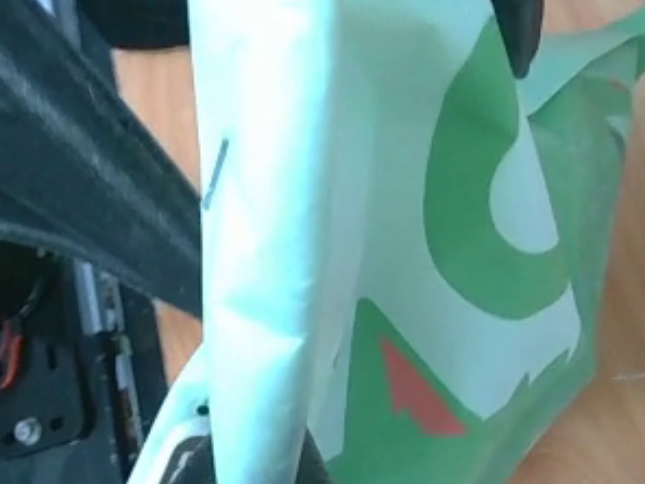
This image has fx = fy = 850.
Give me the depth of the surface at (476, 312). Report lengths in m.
Looks like 0.158 m.
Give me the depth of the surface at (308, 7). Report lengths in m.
Looks like 0.083 m.
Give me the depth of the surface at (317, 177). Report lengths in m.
Looks like 0.086 m.
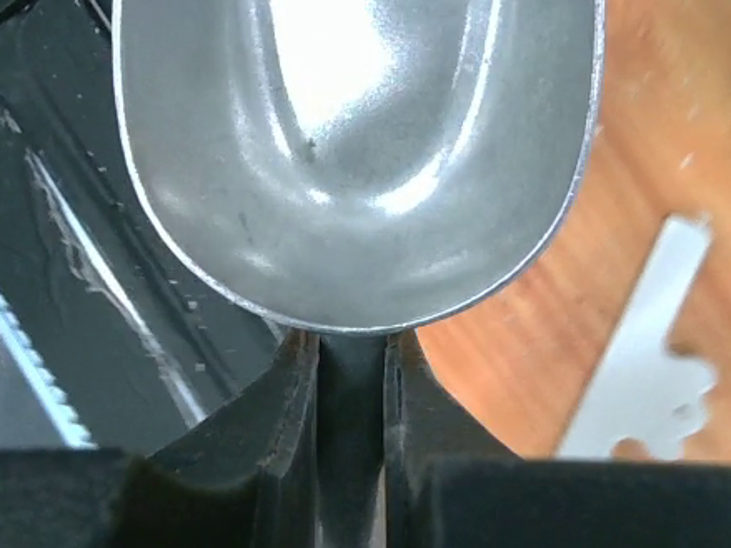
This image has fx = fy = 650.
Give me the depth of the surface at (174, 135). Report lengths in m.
Looks like 0.117 m.
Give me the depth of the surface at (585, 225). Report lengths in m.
Looks like 0.284 m.
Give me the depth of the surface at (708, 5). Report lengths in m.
Looks like 0.273 m.
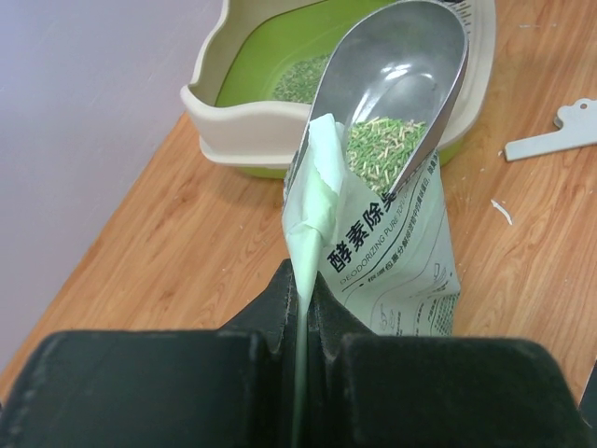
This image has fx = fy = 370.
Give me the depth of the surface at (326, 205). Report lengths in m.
Looks like 0.122 m.
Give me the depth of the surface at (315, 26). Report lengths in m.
Looks like 0.558 m.
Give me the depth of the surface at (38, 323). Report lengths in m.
Looks like 0.625 m.
